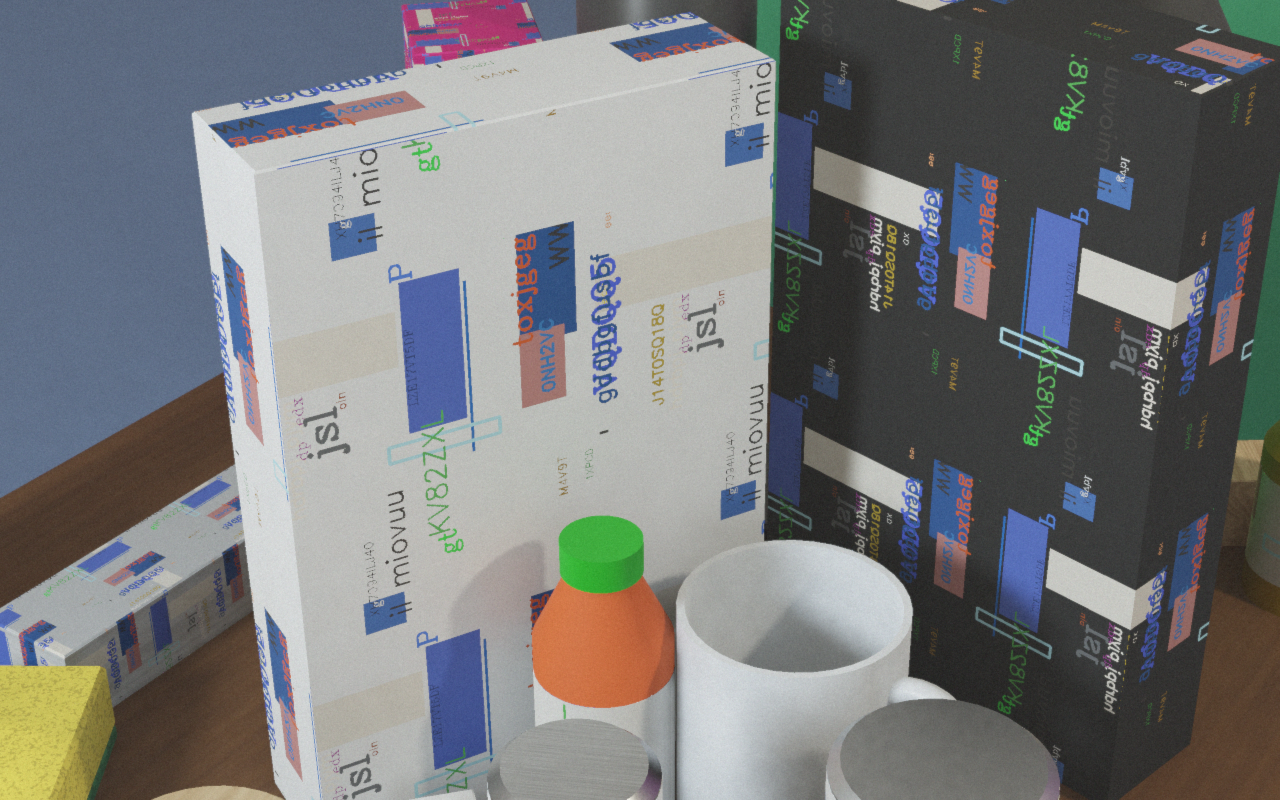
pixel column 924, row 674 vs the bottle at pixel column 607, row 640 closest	the bottle at pixel column 607, row 640
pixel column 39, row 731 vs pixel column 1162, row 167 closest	pixel column 1162, row 167
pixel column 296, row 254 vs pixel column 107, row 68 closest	pixel column 296, row 254
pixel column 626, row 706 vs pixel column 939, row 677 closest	pixel column 626, row 706
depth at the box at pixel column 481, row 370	715 mm
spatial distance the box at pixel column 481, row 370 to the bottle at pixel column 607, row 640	105 mm
